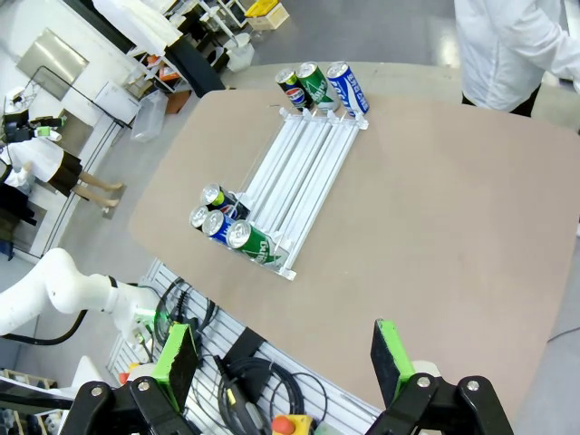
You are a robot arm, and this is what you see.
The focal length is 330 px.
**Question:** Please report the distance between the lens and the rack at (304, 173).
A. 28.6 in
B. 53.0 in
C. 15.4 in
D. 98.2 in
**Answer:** A

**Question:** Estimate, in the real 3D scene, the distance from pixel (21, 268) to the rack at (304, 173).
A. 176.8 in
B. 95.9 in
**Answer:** A

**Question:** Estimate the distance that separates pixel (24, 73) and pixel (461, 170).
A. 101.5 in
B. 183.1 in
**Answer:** B

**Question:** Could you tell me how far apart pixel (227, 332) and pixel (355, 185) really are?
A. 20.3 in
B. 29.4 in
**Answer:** A

